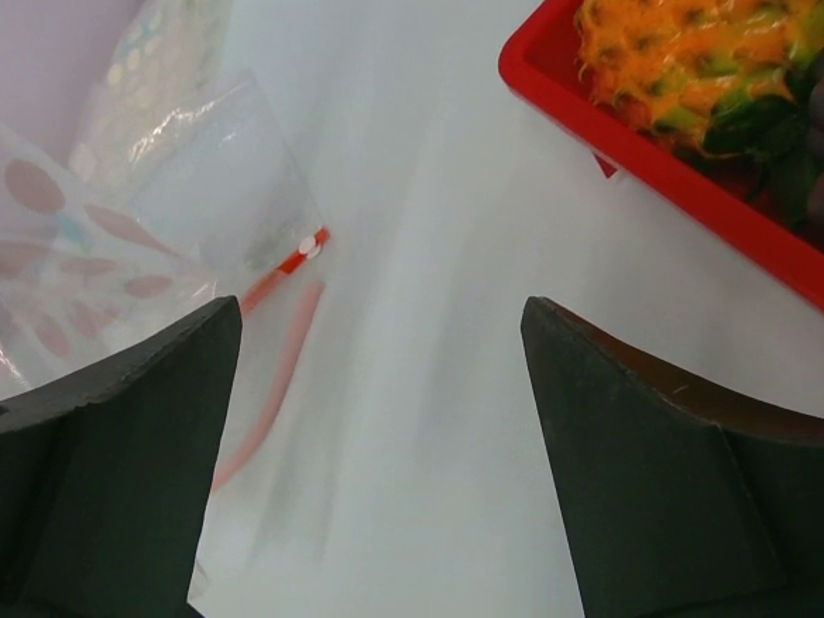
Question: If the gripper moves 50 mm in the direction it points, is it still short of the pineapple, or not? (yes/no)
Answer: Yes

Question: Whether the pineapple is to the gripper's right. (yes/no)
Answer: Yes

